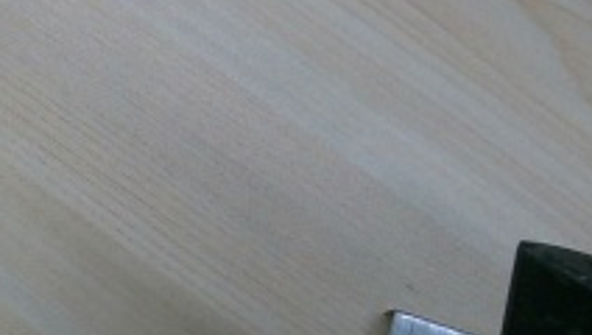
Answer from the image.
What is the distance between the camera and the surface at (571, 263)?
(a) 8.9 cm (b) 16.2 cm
(a)
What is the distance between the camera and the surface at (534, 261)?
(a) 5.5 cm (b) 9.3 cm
(b)
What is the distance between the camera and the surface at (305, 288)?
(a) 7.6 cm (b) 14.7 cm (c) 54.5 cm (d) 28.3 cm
(b)
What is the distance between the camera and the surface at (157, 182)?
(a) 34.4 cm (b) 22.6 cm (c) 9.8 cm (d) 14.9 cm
(d)
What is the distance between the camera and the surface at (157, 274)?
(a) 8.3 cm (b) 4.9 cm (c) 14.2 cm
(c)
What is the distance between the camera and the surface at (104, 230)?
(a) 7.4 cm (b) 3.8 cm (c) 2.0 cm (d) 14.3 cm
(d)
